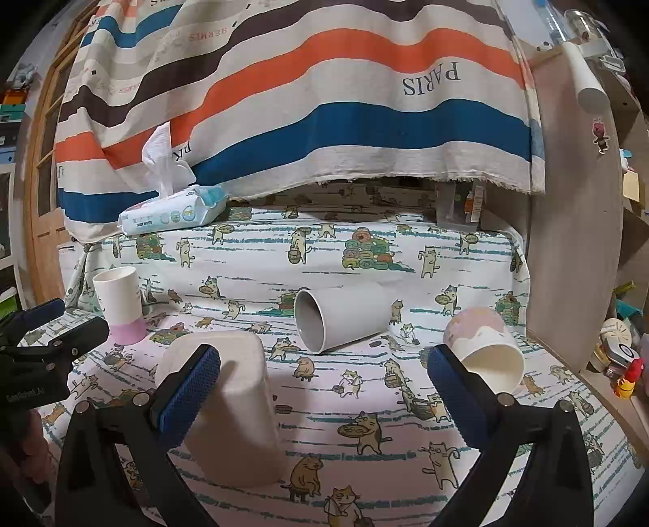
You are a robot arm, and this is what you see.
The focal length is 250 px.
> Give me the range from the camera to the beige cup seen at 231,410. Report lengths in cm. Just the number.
10.6
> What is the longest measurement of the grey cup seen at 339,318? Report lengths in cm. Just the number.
13.1
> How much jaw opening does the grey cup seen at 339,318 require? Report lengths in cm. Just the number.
7.1
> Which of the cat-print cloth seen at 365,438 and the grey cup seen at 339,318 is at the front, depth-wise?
cat-print cloth
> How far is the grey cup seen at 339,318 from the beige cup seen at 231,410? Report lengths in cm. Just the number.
18.7
